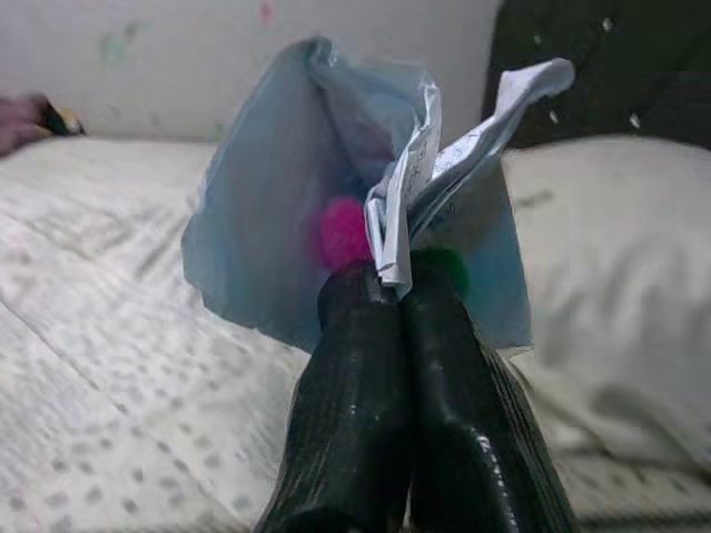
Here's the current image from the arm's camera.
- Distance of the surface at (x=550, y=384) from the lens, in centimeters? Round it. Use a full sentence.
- The depth of the surface at (x=550, y=384) is 29 centimeters.
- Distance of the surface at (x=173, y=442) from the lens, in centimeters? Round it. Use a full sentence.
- The depth of the surface at (x=173, y=442) is 26 centimeters.
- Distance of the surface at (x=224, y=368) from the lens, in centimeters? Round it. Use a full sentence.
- The depth of the surface at (x=224, y=368) is 33 centimeters.
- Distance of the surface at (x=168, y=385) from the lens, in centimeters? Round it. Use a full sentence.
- The depth of the surface at (x=168, y=385) is 31 centimeters.
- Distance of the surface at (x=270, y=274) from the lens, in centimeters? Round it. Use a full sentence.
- The depth of the surface at (x=270, y=274) is 11 centimeters.
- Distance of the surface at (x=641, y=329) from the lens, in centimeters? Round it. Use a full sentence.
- The depth of the surface at (x=641, y=329) is 27 centimeters.
